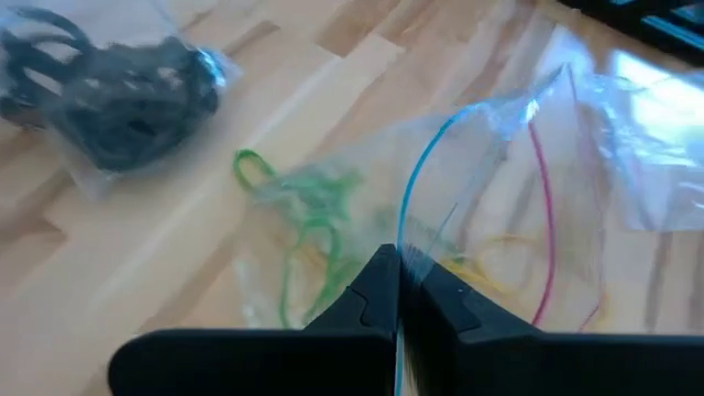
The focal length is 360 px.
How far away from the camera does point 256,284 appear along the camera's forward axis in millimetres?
219

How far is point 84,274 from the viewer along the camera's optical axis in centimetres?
20.5

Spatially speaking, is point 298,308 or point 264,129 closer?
point 298,308

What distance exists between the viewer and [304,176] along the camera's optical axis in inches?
10.29

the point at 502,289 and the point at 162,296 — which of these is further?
the point at 502,289

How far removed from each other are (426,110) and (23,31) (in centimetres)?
28.1

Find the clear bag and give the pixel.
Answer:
(483, 188)

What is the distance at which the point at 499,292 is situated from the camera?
0.243 meters

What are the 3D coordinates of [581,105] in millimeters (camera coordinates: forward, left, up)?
(353, -226, 96)

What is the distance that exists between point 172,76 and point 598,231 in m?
0.333

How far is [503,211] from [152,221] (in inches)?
9.84

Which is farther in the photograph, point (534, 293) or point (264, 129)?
point (264, 129)

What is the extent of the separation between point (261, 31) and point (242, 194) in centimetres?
17.3

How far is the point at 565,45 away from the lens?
0.398 metres

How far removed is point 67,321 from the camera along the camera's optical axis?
0.631ft

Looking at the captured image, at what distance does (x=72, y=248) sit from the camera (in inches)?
8.29

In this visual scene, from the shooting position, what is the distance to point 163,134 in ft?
0.719

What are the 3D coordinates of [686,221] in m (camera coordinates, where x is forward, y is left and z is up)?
(0.301, -0.284, -0.018)
